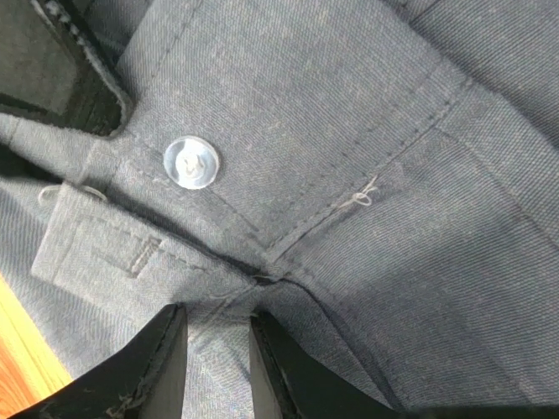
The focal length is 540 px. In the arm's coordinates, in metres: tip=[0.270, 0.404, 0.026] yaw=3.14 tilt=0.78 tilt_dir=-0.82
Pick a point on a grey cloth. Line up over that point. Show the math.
Grey cloth: at (518, 94)
Spot straight below the gripper: (216, 319)
Error right in the picture: about 0.065 m
Error up in the picture: about 0.060 m
Picture right, in the arm's axes = (cos(yaw), sin(yaw)) = (cos(3.14), sin(3.14)) = (-1.000, 0.002)
Picture up, in the arm's axes = (-sin(yaw), cos(yaw)) = (-0.002, -1.000)
Move = error right * picture right + error up * picture up = 0.065 * (-1.000, 0.002) + 0.060 * (-0.002, -1.000) = (-0.065, -0.060) m
New position = tip + move = (0.270, 0.404) + (-0.065, -0.060) = (0.205, 0.344) m
Length of the move = sqrt((-0.065)^2 + (-0.060)^2) = 0.088 m
Lined up to begin with (within 0.02 m)? 0.088 >= 0.02, so no
